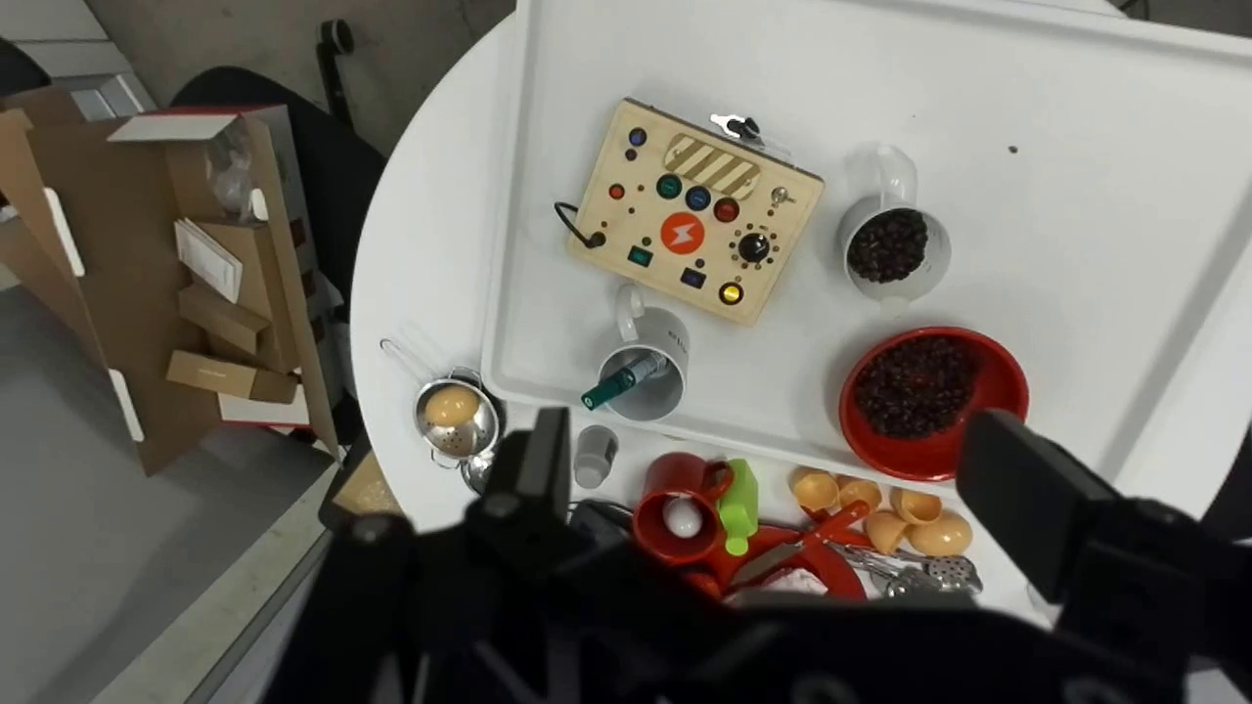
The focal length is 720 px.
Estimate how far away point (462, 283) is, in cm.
75.0
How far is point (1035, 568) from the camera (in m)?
0.133
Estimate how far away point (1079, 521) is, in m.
0.123
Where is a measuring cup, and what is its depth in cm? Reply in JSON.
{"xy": [880, 164], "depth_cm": 63.8}
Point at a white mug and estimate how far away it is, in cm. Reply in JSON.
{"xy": [649, 326], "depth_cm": 70.1}
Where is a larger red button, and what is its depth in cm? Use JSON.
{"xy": [680, 228], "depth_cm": 65.4}
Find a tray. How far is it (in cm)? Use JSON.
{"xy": [1097, 216], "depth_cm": 63.1}
